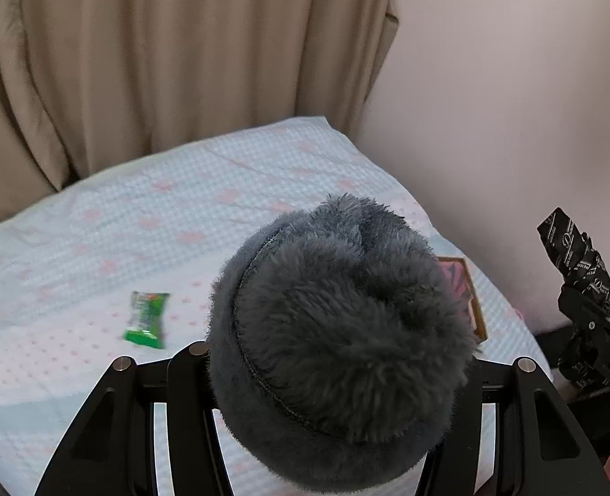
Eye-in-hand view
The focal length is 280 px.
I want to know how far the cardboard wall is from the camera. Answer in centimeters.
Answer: Not found
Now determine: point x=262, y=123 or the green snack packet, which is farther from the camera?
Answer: Point x=262, y=123
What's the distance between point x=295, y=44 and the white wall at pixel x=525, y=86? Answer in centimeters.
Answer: About 63.1 centimetres
